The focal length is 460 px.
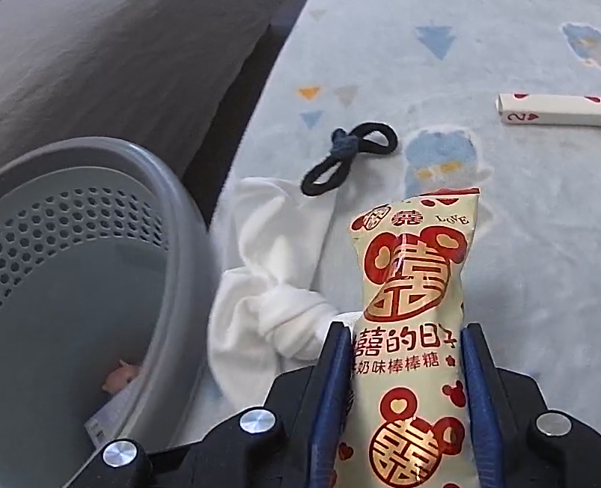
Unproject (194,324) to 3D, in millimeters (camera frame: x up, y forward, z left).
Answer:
(-36, 202, 48)

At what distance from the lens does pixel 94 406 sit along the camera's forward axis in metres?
0.438

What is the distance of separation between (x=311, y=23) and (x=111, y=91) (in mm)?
257

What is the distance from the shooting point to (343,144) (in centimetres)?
24.1

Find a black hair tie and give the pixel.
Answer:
(349,157)

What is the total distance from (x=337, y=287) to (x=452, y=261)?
9.9cm

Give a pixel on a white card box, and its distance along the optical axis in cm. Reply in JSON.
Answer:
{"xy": [559, 111], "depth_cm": 25.5}

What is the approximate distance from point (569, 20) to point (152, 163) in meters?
0.392

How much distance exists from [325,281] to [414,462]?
136mm

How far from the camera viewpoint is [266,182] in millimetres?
218

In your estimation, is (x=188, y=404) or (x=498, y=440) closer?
(x=498, y=440)

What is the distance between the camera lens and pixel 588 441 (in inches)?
2.54

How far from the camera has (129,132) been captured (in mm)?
527

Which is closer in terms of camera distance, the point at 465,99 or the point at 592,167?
the point at 592,167

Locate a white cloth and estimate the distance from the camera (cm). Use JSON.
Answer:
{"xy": [271, 273], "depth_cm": 20.1}

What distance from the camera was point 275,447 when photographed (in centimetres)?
7.9

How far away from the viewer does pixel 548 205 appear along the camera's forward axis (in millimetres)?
228

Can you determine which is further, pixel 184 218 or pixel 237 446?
pixel 184 218

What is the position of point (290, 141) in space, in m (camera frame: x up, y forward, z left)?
(0.064, 0.285, 0.007)

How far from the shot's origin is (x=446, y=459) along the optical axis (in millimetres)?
88

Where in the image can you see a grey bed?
[31,19]
